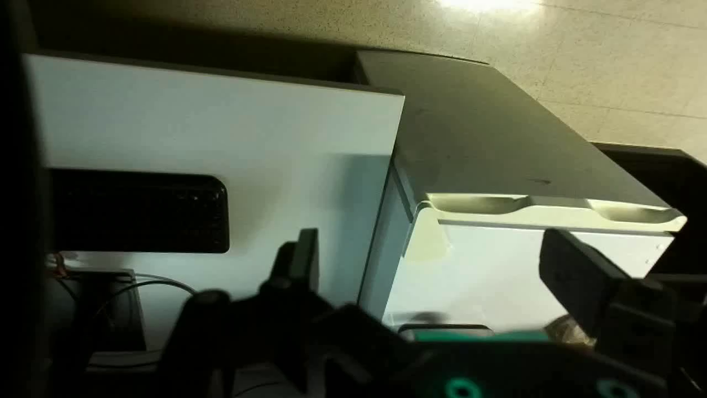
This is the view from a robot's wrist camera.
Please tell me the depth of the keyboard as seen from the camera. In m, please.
0.75
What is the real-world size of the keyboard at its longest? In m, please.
0.31
